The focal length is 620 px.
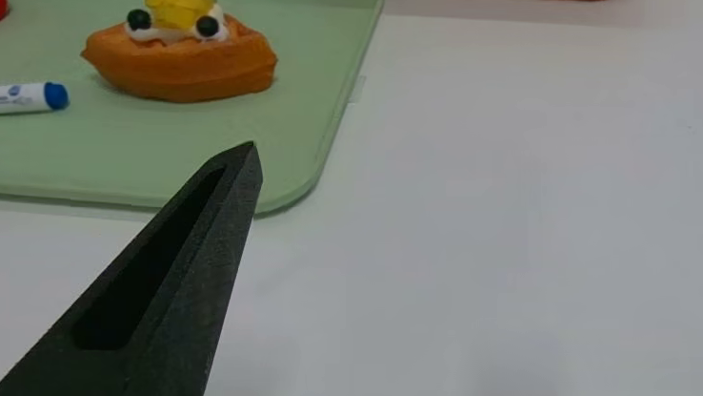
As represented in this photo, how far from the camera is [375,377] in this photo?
0.244 metres

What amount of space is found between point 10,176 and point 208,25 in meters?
0.130

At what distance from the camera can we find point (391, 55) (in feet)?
1.358

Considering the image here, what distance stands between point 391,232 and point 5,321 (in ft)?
0.553

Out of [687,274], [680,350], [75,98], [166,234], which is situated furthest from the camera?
[75,98]

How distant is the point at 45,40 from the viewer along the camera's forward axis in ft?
1.485

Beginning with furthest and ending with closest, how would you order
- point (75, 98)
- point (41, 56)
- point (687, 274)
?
1. point (41, 56)
2. point (75, 98)
3. point (687, 274)

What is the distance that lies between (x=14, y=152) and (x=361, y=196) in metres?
0.193

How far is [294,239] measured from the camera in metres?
0.302

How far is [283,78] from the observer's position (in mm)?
398

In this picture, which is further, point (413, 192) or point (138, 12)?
point (138, 12)

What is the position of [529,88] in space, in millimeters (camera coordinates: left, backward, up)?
(-112, -377, 69)

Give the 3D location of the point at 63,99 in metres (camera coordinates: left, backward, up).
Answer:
(0.165, -0.386, 0.057)

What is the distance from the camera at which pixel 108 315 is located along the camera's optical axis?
8.5 centimetres

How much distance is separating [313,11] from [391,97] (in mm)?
120

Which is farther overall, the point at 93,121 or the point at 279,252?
the point at 93,121

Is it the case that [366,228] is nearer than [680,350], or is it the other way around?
[680,350]

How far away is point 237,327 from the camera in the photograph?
268 millimetres

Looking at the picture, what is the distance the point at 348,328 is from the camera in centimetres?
26.2

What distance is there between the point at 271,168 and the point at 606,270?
0.584 ft

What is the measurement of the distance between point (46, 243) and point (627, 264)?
0.272 meters

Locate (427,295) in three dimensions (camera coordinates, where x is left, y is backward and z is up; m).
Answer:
(-0.034, -0.270, -0.043)

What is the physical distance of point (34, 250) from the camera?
0.311 metres
